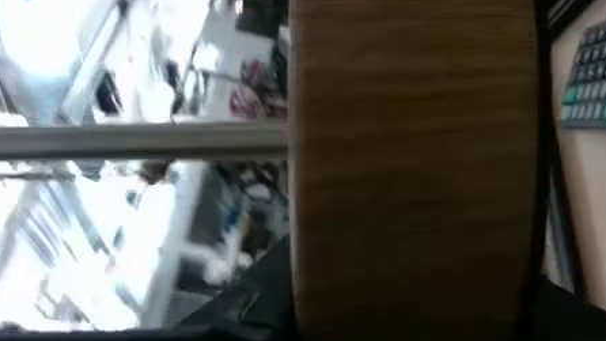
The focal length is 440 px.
distance camera the spot at column 294, row 256
(1) 5.3 inches (2) 2.5 inches
-> (2) 2.5 inches
In terms of depth, which comes first from the camera: the spot at column 161, row 57 or the spot at column 504, row 18?
(1) the spot at column 504, row 18 (2) the spot at column 161, row 57
-> (1) the spot at column 504, row 18
Give the 3D distance separating the spot at column 161, row 57 and the spot at column 576, row 265.
(1) 346.7 inches (2) 178.9 inches (3) 92.3 inches
-> (2) 178.9 inches
closer to camera: the spot at column 576, row 265 or the spot at column 340, row 53?
(1) the spot at column 576, row 265 (2) the spot at column 340, row 53
-> (2) the spot at column 340, row 53
Say whether the spot at column 226, row 319 is located less than 1.3 inches from the camera that shot this.
(1) No (2) Yes
-> (1) No
